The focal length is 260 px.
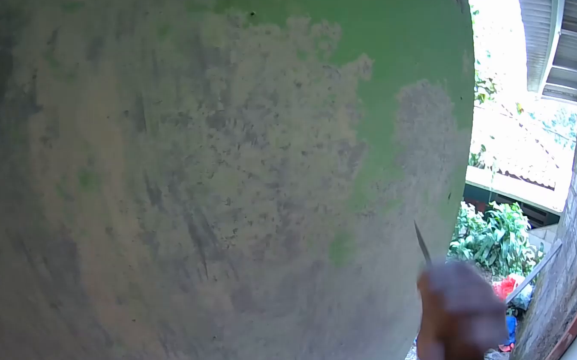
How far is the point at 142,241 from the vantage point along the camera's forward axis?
0.142 m

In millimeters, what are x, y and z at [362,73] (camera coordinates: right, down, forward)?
(62, -92, 205)

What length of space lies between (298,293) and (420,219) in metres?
0.194

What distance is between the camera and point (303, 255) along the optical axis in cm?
21.9

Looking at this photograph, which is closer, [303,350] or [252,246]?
[252,246]

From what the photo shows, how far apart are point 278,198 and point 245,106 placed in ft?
0.231

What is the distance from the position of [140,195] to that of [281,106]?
10.7 cm

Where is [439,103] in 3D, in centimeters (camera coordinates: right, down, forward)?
(18.2, -10.1, 27.6)

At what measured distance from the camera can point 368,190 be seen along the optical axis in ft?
0.799

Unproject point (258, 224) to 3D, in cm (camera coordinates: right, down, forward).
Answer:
(-2.2, 3.2, 18.7)

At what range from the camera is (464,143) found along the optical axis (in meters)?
0.339

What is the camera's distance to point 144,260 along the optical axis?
145 mm

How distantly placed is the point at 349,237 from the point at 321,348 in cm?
15.7

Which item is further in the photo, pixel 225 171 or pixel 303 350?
pixel 303 350

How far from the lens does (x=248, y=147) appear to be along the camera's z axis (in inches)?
6.70

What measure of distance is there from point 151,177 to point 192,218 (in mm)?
38

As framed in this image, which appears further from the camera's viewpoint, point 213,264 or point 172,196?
point 213,264

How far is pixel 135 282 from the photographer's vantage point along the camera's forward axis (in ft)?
0.471

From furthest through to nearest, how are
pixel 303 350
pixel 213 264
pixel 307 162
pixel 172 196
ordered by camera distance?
pixel 303 350 > pixel 307 162 > pixel 213 264 > pixel 172 196

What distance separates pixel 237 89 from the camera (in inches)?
6.17

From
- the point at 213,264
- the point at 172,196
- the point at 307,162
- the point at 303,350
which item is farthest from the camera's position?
the point at 303,350

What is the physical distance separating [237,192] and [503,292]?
10.263 feet

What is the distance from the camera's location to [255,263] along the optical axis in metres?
0.194
